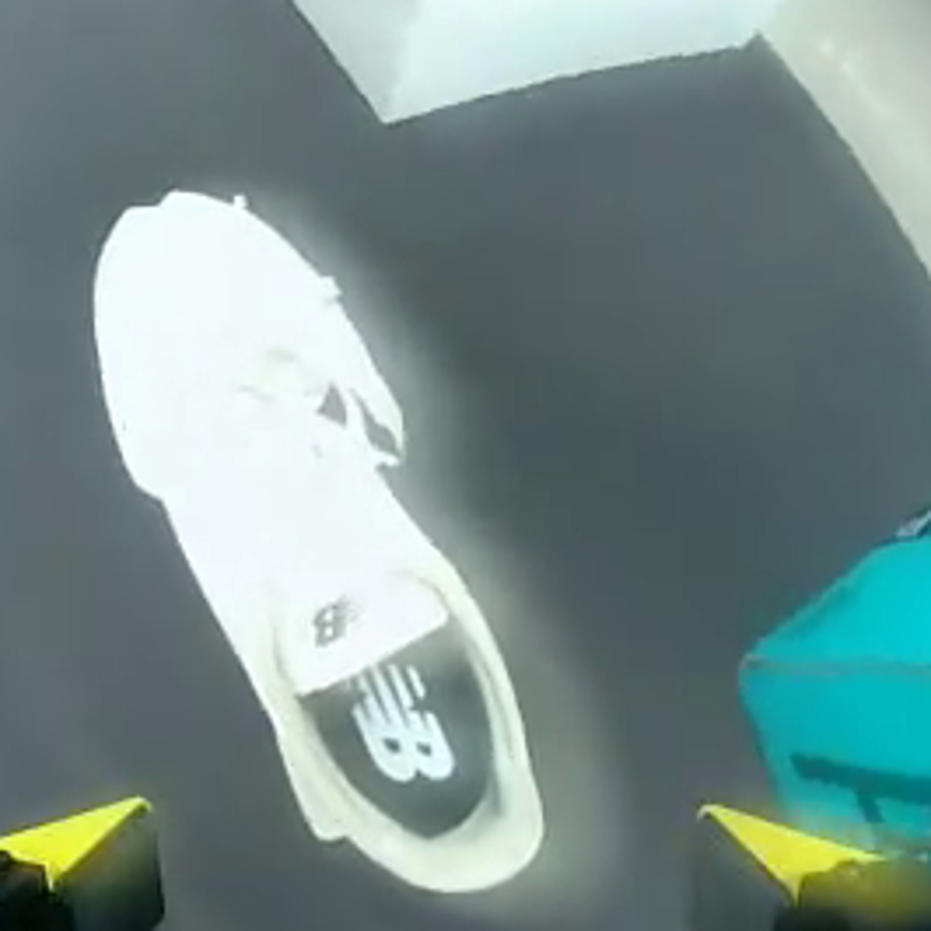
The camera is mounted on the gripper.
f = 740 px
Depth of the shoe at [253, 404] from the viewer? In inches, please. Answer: 9.3 in
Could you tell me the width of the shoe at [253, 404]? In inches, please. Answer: 2.7 in
